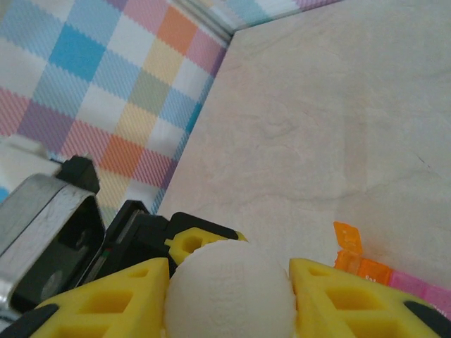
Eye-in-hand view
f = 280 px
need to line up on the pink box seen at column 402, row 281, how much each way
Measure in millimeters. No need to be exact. Pointing the fingers straight at the pink box seen at column 402, row 281 calls for a shift of 169 millimetres to the right and 138 millimetres down.
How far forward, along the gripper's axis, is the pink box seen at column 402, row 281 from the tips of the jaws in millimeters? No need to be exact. The gripper's remaining advance to be level with the pink box seen at column 402, row 281 is 121 millimetres.
